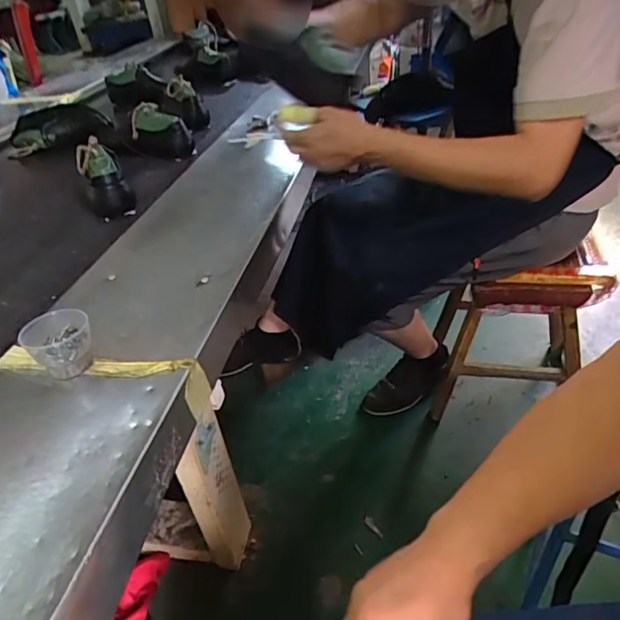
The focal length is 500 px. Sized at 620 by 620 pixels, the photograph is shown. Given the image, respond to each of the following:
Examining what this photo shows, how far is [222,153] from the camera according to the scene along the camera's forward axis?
99.2 centimetres

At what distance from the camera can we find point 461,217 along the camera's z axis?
0.973m

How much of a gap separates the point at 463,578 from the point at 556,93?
64.6 centimetres

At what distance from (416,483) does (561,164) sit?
2.435ft

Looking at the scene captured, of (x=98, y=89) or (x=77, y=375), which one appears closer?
(x=77, y=375)

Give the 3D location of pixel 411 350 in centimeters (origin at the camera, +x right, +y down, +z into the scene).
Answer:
(25.1, 10.0, 124.0)

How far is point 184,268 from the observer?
66.5 centimetres

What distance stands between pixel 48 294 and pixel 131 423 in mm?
374

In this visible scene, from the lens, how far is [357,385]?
1425mm

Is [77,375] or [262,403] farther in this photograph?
[262,403]

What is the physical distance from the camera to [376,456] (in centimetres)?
120.0

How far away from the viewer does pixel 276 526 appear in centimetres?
108.0

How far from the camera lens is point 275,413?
4.485 feet

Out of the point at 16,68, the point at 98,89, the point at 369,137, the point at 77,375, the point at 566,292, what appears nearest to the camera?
the point at 77,375

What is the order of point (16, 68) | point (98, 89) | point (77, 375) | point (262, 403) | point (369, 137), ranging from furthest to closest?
point (16, 68)
point (98, 89)
point (262, 403)
point (369, 137)
point (77, 375)

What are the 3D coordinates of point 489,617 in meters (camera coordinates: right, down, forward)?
(0.156, 0.268, 0.435)

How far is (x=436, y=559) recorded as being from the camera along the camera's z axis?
379mm

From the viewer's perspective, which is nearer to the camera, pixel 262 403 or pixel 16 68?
pixel 262 403

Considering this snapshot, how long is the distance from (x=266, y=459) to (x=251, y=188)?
28.36 inches

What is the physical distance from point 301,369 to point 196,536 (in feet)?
1.830

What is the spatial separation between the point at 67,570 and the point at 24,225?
2.530 feet

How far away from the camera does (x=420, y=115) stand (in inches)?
53.43

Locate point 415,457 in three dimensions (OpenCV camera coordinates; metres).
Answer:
(0.250, 0.350, 1.187)
